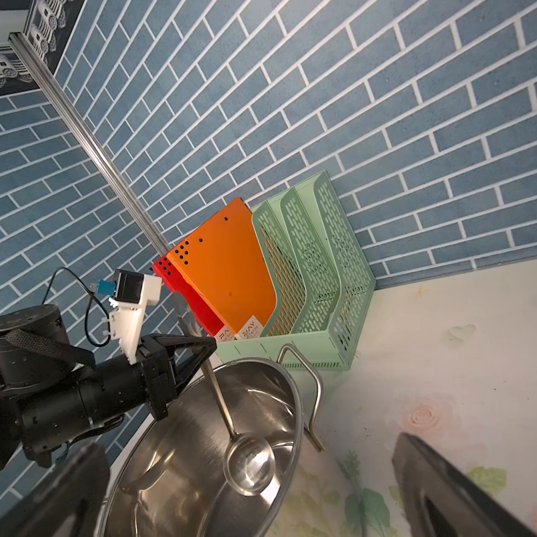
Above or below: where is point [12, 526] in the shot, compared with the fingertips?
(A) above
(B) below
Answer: B
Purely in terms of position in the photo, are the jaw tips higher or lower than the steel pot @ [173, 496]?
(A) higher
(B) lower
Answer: A
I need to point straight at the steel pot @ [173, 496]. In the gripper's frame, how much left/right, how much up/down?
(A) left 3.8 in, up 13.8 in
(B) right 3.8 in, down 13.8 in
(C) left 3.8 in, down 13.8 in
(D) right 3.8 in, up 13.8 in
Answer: C
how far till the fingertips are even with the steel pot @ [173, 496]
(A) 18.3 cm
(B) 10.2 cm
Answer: A
